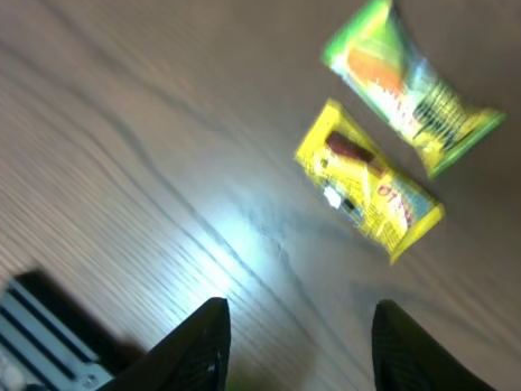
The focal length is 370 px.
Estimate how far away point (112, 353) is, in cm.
31.1
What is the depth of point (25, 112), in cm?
32.8
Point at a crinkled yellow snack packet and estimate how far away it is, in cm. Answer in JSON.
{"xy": [393, 212], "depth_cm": 25.1}
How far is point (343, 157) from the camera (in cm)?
26.2
